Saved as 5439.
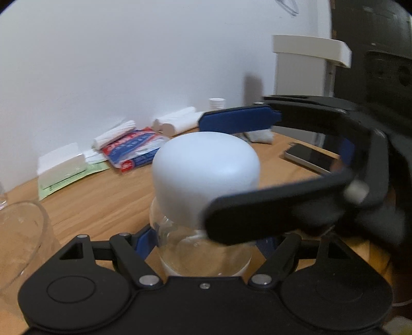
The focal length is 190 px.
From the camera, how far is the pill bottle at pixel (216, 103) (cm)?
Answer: 48.8
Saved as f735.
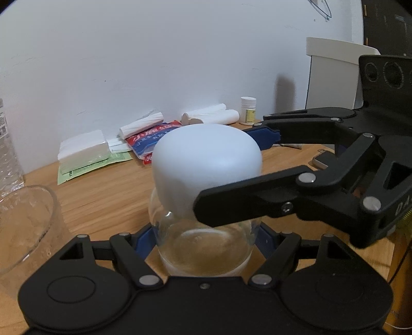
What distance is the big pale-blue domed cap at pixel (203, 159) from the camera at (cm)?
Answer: 9.4
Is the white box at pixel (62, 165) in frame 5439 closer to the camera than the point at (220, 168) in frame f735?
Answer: No.
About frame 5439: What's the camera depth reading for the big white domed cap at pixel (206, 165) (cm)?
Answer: 9.2
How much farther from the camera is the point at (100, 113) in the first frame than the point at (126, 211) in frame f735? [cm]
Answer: 17.8
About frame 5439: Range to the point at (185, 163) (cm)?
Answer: 9.5
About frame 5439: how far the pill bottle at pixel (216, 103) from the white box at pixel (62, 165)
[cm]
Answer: 39.6
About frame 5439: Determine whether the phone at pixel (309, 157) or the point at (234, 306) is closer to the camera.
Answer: point at (234, 306)
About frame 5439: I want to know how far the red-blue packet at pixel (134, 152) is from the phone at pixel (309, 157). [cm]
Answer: 33.3
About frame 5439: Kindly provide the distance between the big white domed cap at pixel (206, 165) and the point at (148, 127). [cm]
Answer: 43.8
